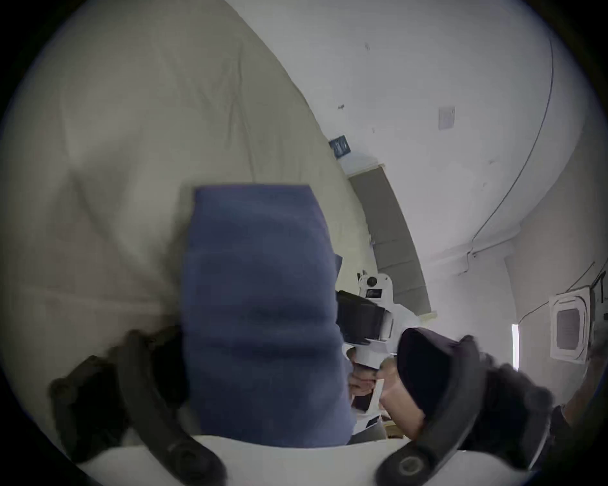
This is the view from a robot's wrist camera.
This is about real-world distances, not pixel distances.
Question: Can you measure the spot at pixel (399, 149) to the spot at pixel (440, 222)?
Answer: roughly 1961 mm

Question: How far from the camera would you say the spot at pixel (153, 196) is?
Answer: I'd estimate 75 mm.

Question: So is the spot at pixel (399, 149) further from the camera than 2000 mm, would you say? True or false?
Answer: false

Question: Distance to the spot at pixel (378, 168) exceeds distance to the spot at pixel (385, 124) by how much?
Answer: The gap is 287 mm.

Question: How far away does the spot at pixel (440, 222) sit from the point where this was shot?
Answer: It's about 2449 mm away.

Question: Distance of the spot at pixel (373, 212) relative to the spot at pixel (385, 124)?
Answer: 641 mm

Question: Tell me the distance between the camera and the spot at pixel (274, 114).
Answer: The camera is 276 mm from the spot at pixel (274, 114).

Question: Estimate depth: the spot at pixel (373, 212).
Answer: Looks like 1183 mm.

